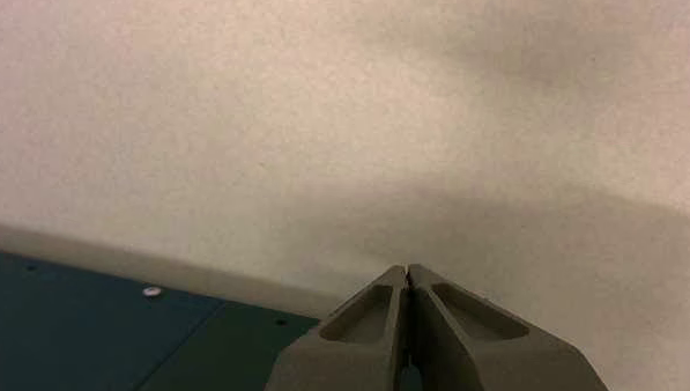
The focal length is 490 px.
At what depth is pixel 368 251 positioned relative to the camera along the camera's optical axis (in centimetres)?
13.8

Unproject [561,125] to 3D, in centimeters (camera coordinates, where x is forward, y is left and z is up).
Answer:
(12.1, -5.5, 1.8)

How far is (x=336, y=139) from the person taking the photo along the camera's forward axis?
13.4 cm

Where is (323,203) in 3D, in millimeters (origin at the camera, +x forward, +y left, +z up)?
(138, 6, -2)

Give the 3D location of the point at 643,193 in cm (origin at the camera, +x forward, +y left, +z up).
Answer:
(12.0, -7.6, 0.0)

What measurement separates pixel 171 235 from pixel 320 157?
0.171 feet

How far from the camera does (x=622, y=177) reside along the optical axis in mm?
120

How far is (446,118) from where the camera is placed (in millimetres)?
127

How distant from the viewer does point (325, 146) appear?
135 millimetres

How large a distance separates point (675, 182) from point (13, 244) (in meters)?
0.195

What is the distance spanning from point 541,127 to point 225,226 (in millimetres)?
92

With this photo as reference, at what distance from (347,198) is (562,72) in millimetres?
64

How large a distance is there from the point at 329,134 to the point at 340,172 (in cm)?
1.1

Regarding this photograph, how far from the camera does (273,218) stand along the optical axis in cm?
14.2

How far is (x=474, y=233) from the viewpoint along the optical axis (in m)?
0.131

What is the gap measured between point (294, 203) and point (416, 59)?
5.1 centimetres

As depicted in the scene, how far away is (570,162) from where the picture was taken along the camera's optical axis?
122mm

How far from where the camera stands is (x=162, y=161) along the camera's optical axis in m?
0.145
